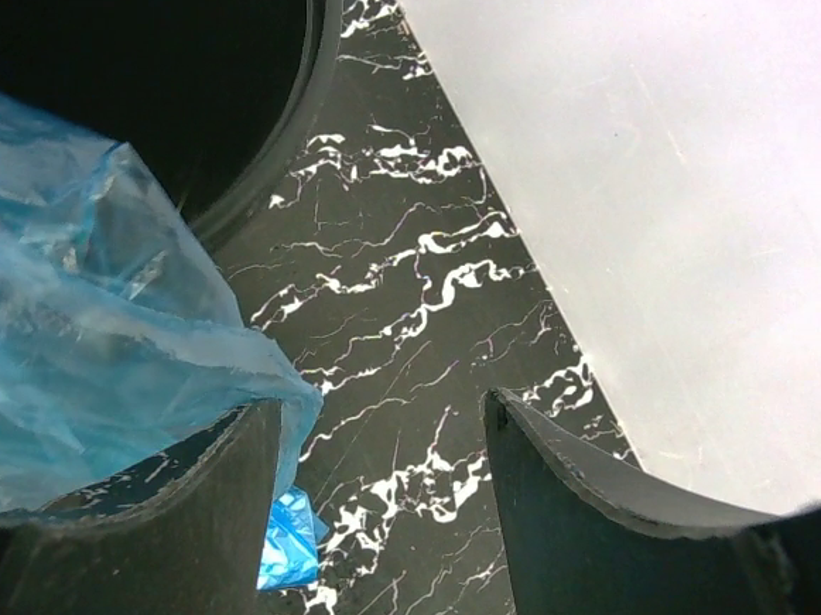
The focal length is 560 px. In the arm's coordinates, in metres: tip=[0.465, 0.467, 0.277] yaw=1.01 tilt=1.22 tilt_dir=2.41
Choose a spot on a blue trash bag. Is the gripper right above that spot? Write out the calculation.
Blue trash bag: pixel (95, 344)
Going straight down, the gripper lands at: (226, 466)
Gap right in the image: about -0.072 m
Gap up in the image: about 0.007 m
Image right, in the arm's axes = (cos(yaw), sin(yaw)) = (cos(1.01), sin(1.01)) = (0.532, 0.847)
Image up, in the arm's axes = (-sin(yaw), cos(yaw)) = (-0.847, 0.532)
Move = gap right * image right + gap up * image up = -0.072 * (0.532, 0.847) + 0.007 * (-0.847, 0.532) = (-0.044, -0.057) m
Goal = tip + move = (0.465, 0.467) + (-0.044, -0.057) = (0.421, 0.410) m
Length of the move = sqrt((-0.044)^2 + (-0.057)^2) = 0.072 m
Lined up (within 0.02 m)? 0.072 >= 0.02, so no
